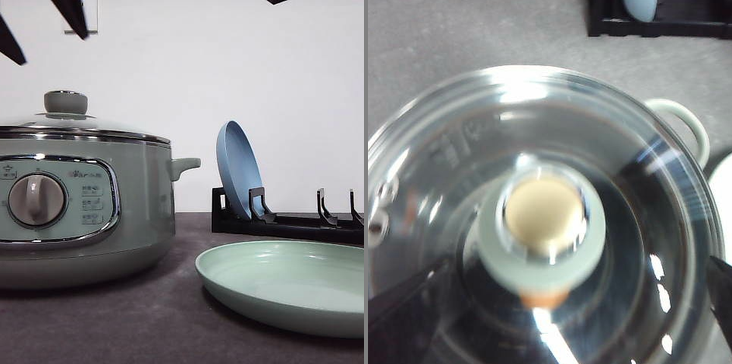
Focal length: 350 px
**Quick one: the lid knob @ (542,218) or pixel (470,84), which is farther out from the camera?**
Pixel (470,84)

**If I'm looking through this camera, how far away is pixel (411,88)?**
414 mm

**What's the camera depth reading for pixel (557,106)?**
276 mm

**Tell me the distance from the camera to pixel (585,168).**
335 mm

**Which lies at a shorter distance from the camera: pixel (397,34) or pixel (499,106)?**
Pixel (499,106)

**Measure the lid knob @ (542,218) to pixel (411,88), straight line.**
311 mm

**Depth estimate for pixel (391,248), please.**
250 mm

